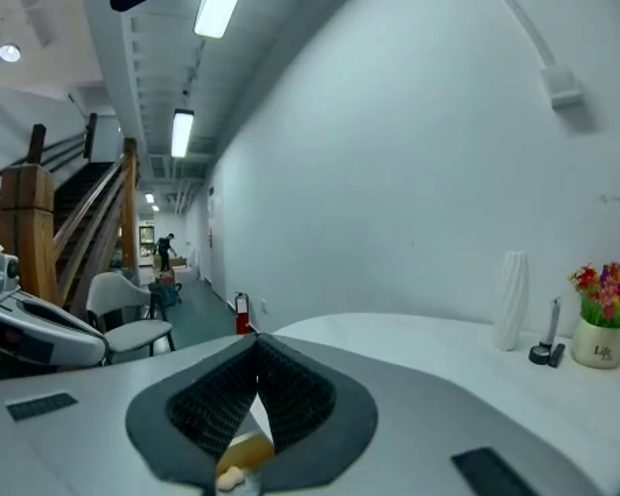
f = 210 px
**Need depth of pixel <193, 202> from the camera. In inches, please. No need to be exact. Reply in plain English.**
The estimated depth of pixel <193, 202> from the camera is 159 inches.

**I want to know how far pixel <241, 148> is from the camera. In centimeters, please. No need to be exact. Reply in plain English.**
From where the picture was taken, pixel <241, 148> is about 189 centimeters away.

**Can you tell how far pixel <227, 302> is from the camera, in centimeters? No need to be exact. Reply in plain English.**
In camera coordinates, pixel <227, 302> has a depth of 269 centimeters.

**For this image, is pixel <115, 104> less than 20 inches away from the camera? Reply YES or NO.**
NO.

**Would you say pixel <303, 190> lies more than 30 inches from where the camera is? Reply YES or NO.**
YES.

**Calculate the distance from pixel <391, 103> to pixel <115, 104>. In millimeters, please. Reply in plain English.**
Pixel <115, 104> lies at a distance from pixel <391, 103> of about 2317 millimeters.

